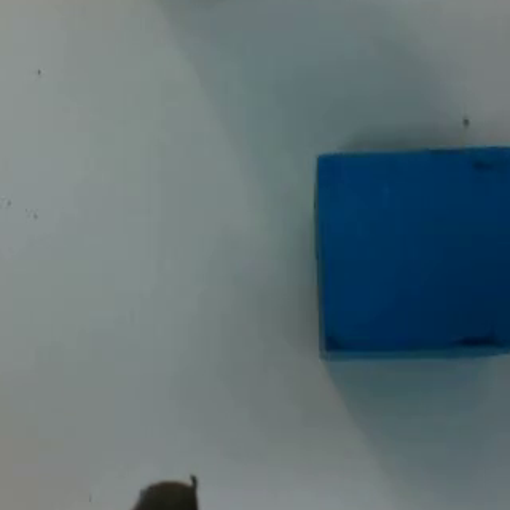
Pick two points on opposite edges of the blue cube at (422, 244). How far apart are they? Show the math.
True span ≈ 4.9 cm
Edges: (419, 152), (426, 354)
Span in pixels = sqrt((426 - 419)^2 + (354 - 152)^2) = 202 px
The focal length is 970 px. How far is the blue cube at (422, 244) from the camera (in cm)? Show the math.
Depth = focal length * true span / span in pixels = 970 * 4.9 / 202 = 23.5 cm
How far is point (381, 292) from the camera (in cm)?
22.8
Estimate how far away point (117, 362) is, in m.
0.282
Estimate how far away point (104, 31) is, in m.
0.295
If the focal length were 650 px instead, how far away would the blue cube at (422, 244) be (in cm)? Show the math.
Depth = focal length * true span / span in pixels = 650 * 4.9 / 202 = 15.8 cm
